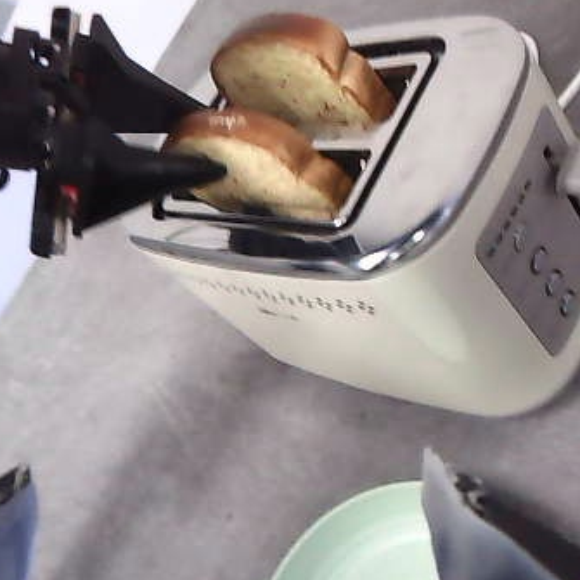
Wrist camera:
### If the gripper needs to retreat from the toaster, does it go left or right from the camera's viewpoint?
left

### Turning the photo upside down by spinning it 180 degrees, on which side would the toaster appear, right or left?
left

